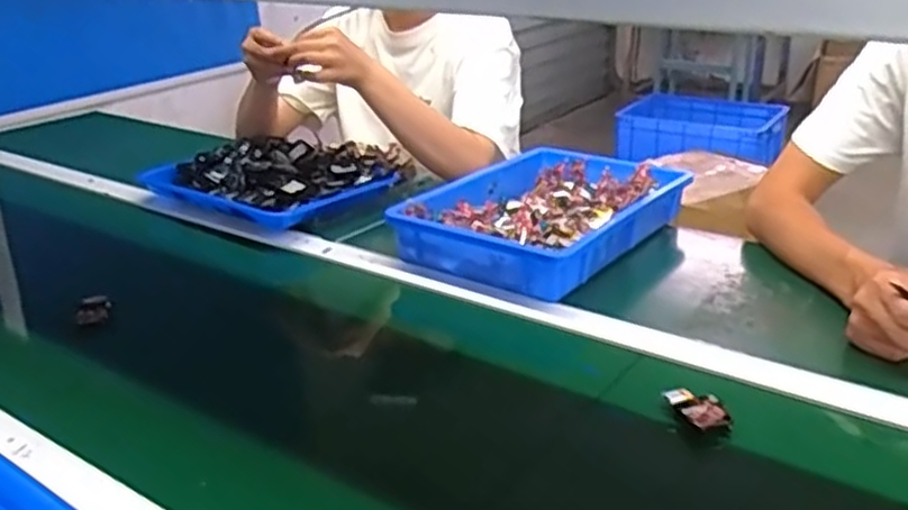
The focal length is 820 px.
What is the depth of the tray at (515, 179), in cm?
100.5
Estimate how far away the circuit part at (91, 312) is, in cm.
87.8
